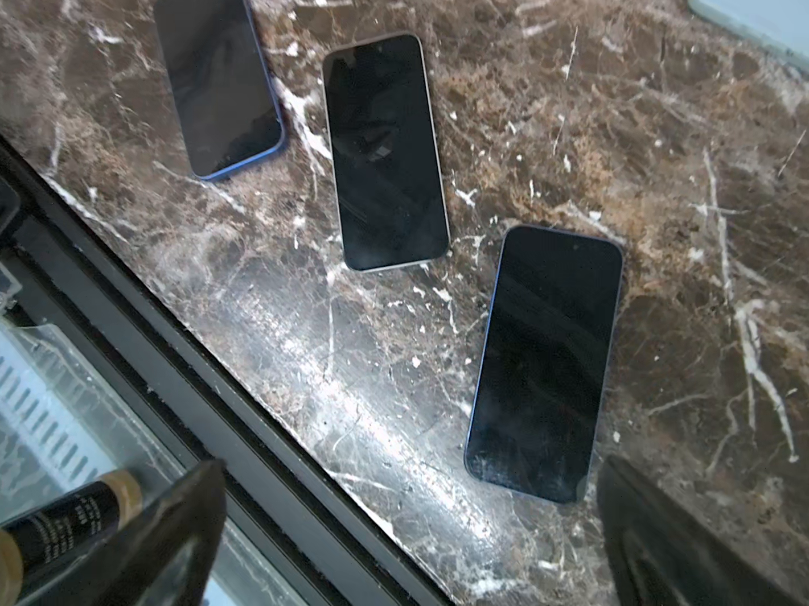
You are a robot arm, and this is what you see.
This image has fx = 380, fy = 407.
The black rail at x=166, y=324 sits 24.2 cm from the gripper's fingertips.
